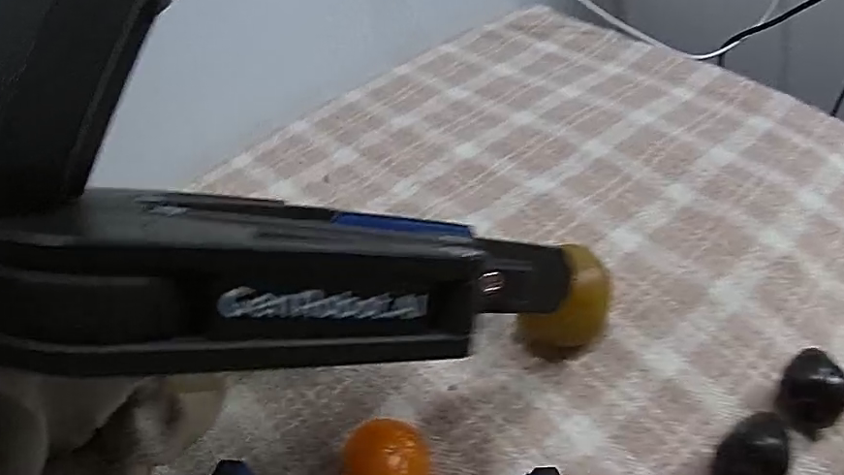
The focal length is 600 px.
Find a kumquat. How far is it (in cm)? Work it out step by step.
Pixel: (387, 465)
Edge pixels: (342, 468), (431, 468)
Size in the image = 431 − 342 = 89 px
Real size ≈ 2.5 cm
Depth = focal length × real size / size in the image = 600 × 2.5 / 89 = 16.9 cm
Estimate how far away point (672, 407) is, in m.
0.170
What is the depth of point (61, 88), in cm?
7.6
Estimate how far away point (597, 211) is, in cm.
23.3
